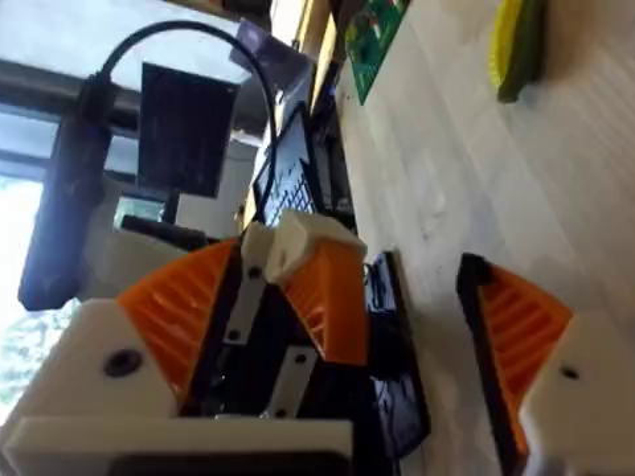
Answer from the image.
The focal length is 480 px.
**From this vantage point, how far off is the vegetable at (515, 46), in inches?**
~12.8in.

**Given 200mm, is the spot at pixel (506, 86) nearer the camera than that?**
No.

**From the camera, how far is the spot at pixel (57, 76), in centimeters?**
~299.6cm.

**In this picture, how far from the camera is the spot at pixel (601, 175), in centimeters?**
~26.9cm.

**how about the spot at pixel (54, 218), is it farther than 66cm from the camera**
No.

